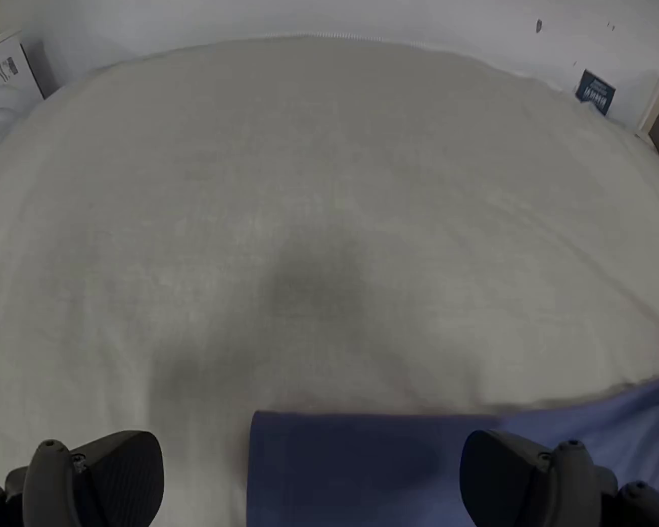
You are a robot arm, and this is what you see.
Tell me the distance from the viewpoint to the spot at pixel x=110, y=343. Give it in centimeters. 10.3 centimeters.
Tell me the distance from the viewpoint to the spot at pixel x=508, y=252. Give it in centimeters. 14.4 centimeters.
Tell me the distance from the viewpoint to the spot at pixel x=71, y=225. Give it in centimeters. 13.9 centimeters.
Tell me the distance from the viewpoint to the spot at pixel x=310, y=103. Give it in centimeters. 21.3 centimeters.
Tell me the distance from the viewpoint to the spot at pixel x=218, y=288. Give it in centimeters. 12.1 centimeters.
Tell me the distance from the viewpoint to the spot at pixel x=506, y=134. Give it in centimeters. 22.2 centimeters.
